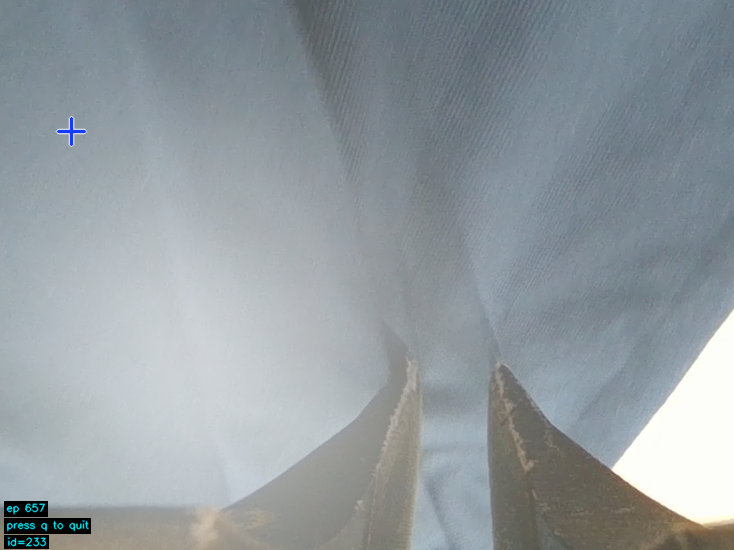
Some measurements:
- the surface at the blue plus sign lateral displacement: 0.055m to the left
